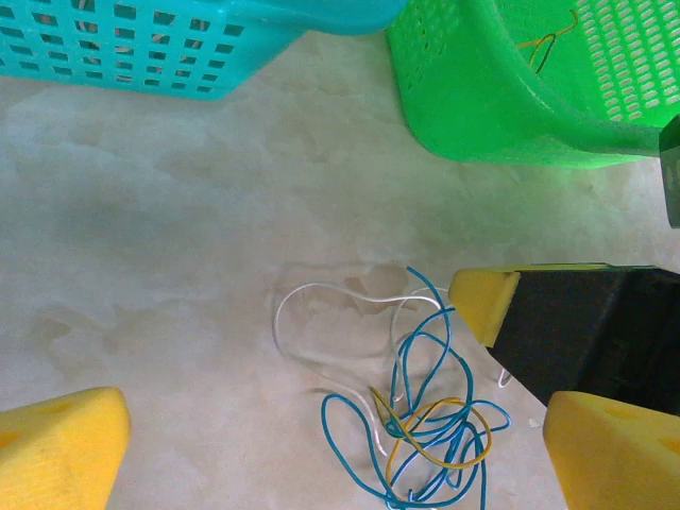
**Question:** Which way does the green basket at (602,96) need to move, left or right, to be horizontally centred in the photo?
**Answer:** Left.

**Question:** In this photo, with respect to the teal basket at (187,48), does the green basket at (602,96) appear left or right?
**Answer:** Right.

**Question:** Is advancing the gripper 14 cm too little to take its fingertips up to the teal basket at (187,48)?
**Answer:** No.

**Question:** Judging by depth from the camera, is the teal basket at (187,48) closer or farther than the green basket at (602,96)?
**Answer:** Closer.

